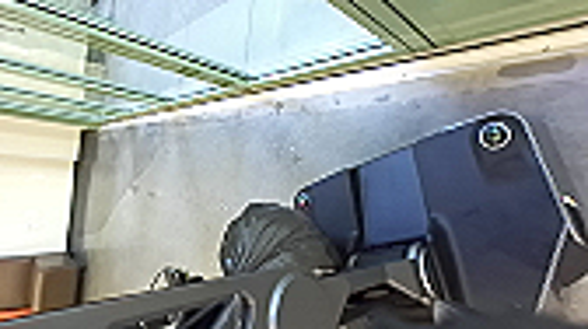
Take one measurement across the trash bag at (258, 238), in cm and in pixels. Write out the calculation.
Physical span ≈ 23.2 cm
Edges: (224, 240), (322, 236)
Span in the image = sqrt((322 - 224)^2 + (240 - 236)^2) = 98 px
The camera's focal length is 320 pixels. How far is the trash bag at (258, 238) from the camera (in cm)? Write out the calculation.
Distance = focal length * physical span / span in the image = 320 * 23.2 / 98 = 75.8 cm
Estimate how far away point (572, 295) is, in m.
0.742
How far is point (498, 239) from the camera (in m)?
0.604
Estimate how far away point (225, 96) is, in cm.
175.0
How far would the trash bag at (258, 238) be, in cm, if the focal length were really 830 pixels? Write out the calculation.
Distance = focal length * physical span / span in the image = 830 * 23.2 / 98 = 196.5 cm
